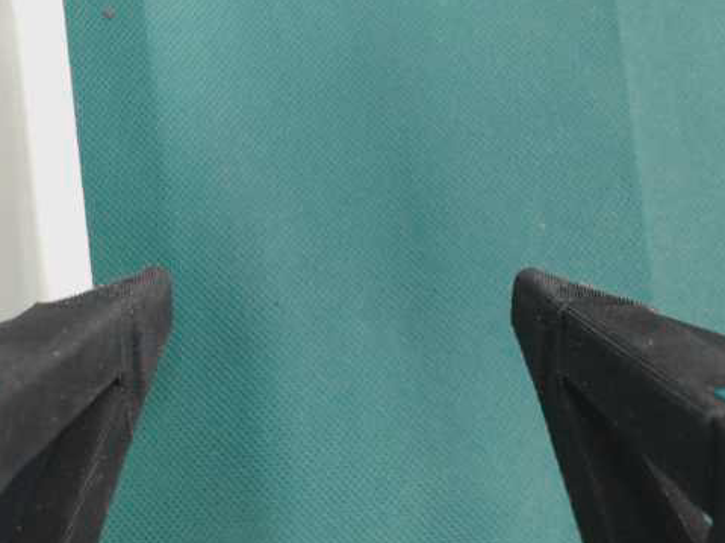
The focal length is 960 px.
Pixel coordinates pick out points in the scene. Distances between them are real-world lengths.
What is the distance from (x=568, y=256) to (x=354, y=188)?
0.055 meters

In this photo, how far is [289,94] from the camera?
0.799 feet

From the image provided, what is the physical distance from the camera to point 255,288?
0.774 ft

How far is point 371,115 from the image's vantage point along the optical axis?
24.3 centimetres

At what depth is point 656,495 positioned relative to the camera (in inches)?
5.05

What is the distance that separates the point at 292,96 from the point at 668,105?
94mm

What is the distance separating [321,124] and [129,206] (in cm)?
5.2

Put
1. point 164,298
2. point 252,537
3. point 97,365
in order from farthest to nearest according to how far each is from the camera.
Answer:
point 252,537 → point 164,298 → point 97,365

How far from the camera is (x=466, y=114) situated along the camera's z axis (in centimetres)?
24.4

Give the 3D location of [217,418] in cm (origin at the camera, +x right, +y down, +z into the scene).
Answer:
(-3.5, 3.5, 23.1)

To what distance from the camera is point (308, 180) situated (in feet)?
0.789

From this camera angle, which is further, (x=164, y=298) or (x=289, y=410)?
(x=289, y=410)

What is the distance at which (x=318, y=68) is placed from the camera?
0.245m

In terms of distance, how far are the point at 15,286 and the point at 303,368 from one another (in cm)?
7.4

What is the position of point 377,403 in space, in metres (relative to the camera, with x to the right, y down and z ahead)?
(0.004, 0.032, 0.232)

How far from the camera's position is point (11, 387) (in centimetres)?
10.5

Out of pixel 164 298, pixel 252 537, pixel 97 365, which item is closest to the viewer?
pixel 97 365

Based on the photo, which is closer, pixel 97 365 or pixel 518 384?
pixel 97 365

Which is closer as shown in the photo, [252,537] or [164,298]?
[164,298]

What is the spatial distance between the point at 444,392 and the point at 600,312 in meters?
0.103

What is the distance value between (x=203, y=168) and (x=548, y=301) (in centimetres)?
12.1

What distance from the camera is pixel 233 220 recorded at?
0.238m

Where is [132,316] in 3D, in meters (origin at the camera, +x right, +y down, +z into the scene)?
(-0.035, 0.007, 0.145)
